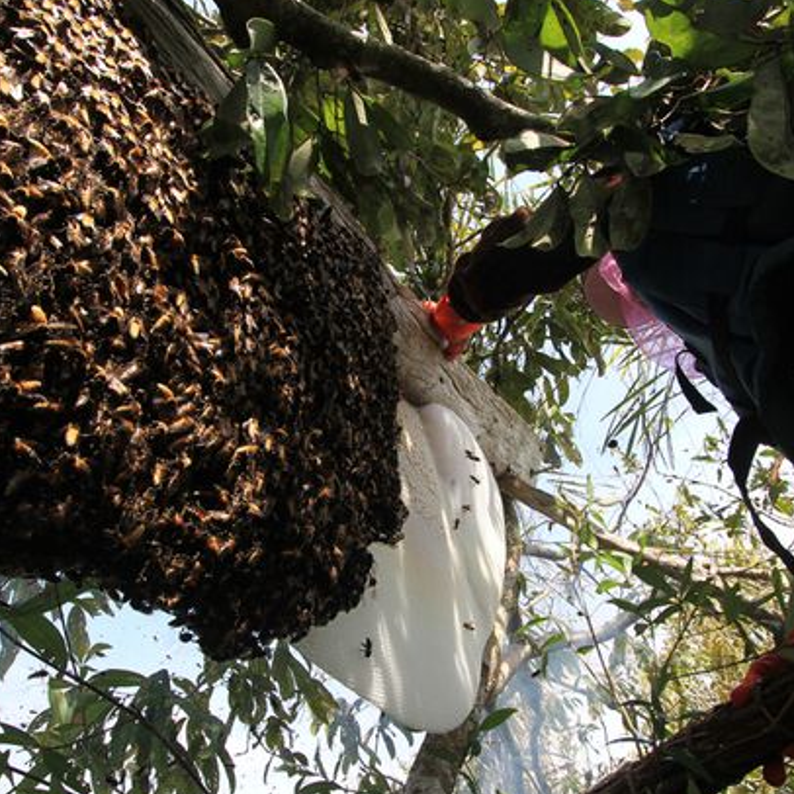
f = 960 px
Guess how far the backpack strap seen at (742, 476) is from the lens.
101.7cm or so.
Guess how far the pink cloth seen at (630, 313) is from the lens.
125.3cm or so.
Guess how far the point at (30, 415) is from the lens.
64.7cm or so.
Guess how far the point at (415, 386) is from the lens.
115.1cm or so.
